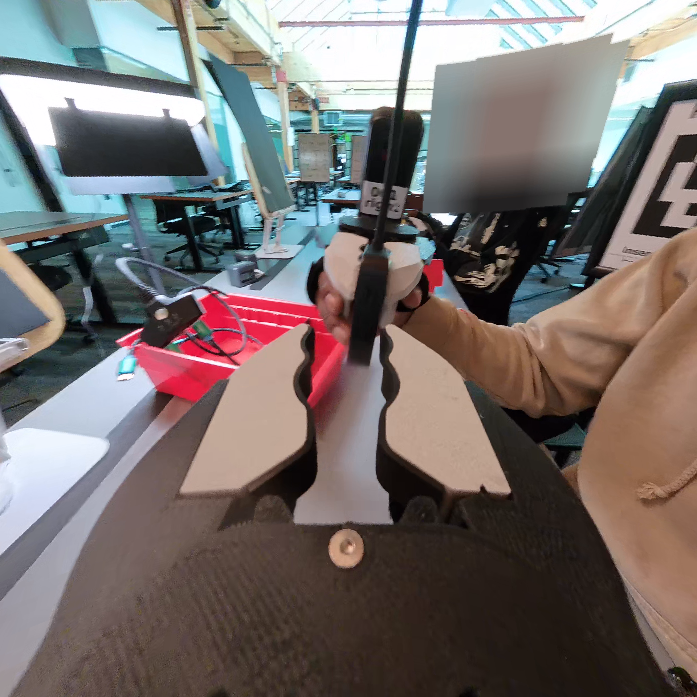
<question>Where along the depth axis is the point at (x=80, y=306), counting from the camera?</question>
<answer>I'd estimate 2444 millimeters.</answer>
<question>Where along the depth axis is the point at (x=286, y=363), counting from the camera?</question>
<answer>I'd estimate 101 millimeters.</answer>
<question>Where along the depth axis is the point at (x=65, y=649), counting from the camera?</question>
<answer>I'd estimate 42 millimeters.</answer>
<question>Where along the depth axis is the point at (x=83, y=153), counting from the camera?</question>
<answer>I'd estimate 364 millimeters.</answer>
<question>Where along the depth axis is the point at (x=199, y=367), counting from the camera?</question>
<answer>I'd estimate 400 millimeters.</answer>
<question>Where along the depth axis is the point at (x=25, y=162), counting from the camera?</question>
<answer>I'd estimate 3774 millimeters.</answer>
